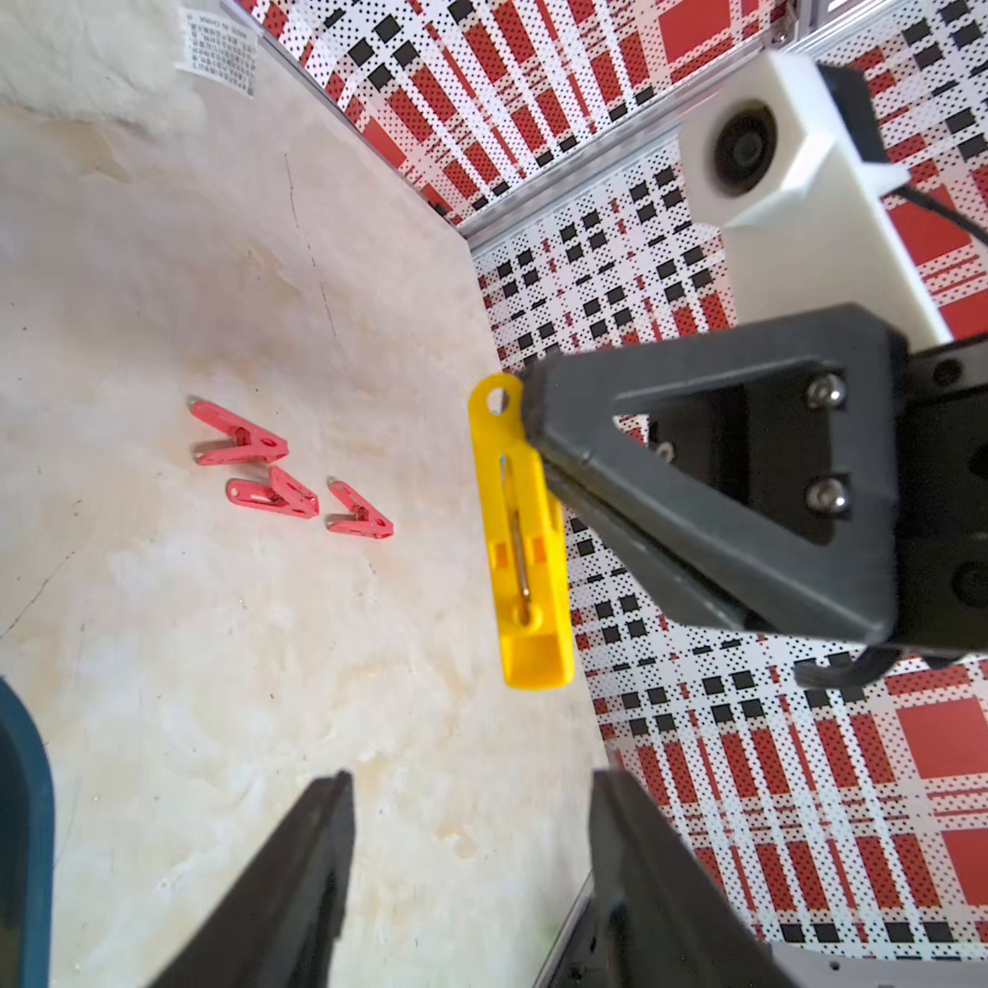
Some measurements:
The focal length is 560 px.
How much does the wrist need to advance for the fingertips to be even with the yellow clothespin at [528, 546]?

18 mm ahead.

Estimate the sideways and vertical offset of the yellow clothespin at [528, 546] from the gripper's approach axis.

Shift 10 mm to the right and 37 mm up.

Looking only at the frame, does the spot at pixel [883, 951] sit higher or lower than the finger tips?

The spot at pixel [883, 951] is lower in the frame.

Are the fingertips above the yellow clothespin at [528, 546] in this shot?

No.

